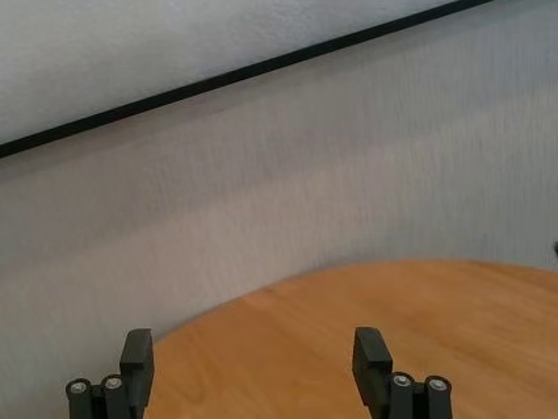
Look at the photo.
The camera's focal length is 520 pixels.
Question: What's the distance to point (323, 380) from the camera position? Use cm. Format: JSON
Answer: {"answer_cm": 45.2}

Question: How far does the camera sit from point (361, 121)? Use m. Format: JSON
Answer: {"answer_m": 0.567}

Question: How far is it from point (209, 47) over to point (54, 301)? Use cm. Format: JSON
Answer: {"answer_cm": 29.7}

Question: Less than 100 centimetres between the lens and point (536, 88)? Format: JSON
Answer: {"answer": true}

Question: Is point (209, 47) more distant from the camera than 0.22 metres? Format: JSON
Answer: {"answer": true}

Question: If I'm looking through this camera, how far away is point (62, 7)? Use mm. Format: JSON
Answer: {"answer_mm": 402}

